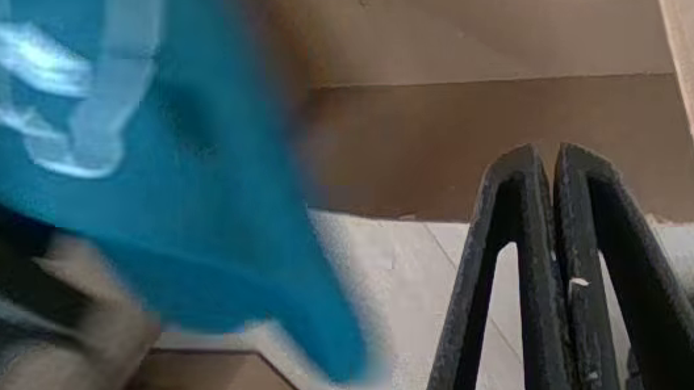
1. farther from camera: point (x=270, y=376) or point (x=159, y=267)?
point (x=270, y=376)
2. farther from camera: point (x=310, y=19) or point (x=443, y=240)?
point (x=443, y=240)
3. How far does the camera sit from point (x=75, y=97), in m? Leave out the unit.
0.299
4. Give me the range from the camera to point (x=21, y=143). Answer in m. Leave out the unit.
0.307
5. Estimate how far from the lens point (x=86, y=117) is. Answer in m. Leave out the unit.
0.301
6. I'd like to know the distance between point (x=75, y=97) and point (x=21, y=143). Answer in m. Leave out the unit.
0.026
